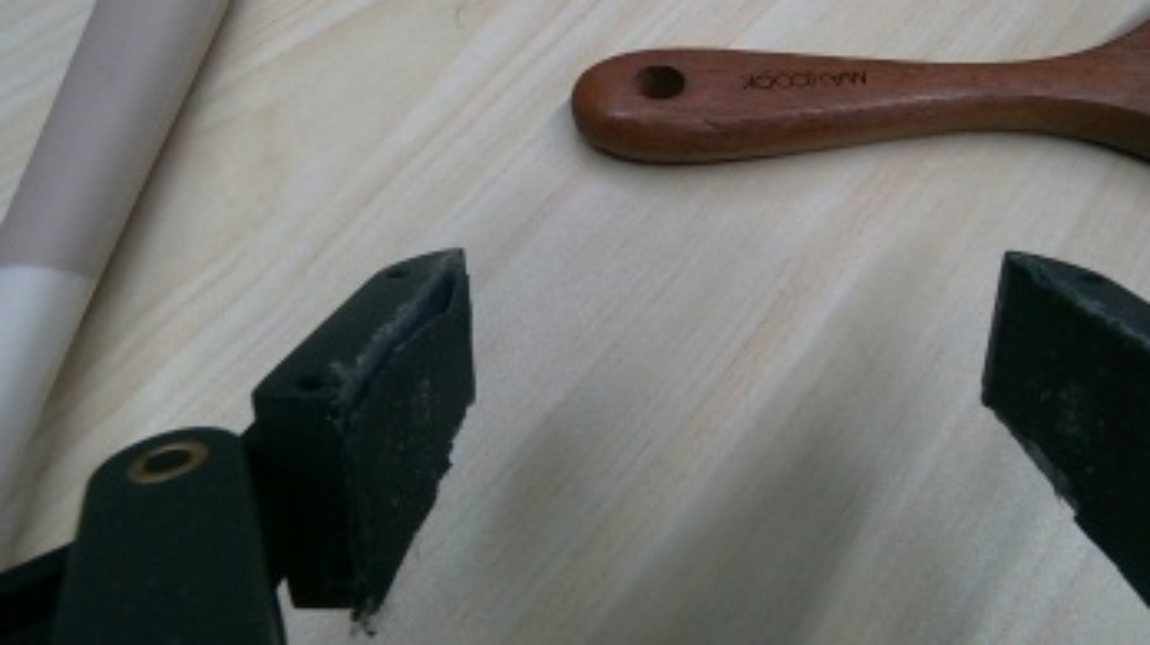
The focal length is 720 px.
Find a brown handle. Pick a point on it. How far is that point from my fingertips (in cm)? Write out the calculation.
Where the fingertips would meet: at (729, 296), depth ≈ 11.4 cm
Brown handle: at (675, 107), depth ≈ 14.1 cm
Forward = object depth - fingertip depth = 14.1 - 11.4 = 2.7 cm
Right of the fingertips ≈ -0.8 cm
Down from the fingertips ≈ -3.5 cm
Straight-line distance = √(forward² + right² + down²) = √(2.7² + (-0.8)² + (-3.5)²) = 4.5 cm
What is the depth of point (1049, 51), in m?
0.168
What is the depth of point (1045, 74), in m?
0.148
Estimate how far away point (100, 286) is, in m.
0.133
